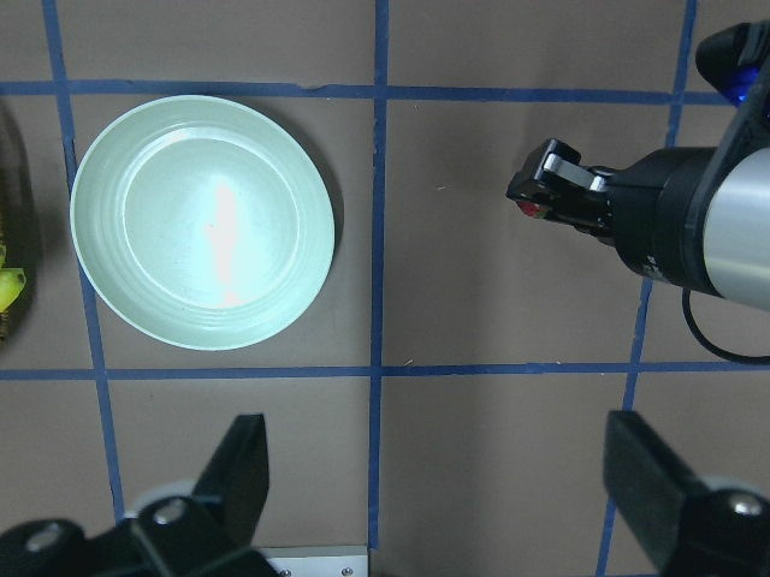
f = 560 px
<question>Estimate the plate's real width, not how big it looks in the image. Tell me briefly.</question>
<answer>I'd estimate 7.8 in.</answer>
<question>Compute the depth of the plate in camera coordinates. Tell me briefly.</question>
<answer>Roughly 17.6 in.</answer>
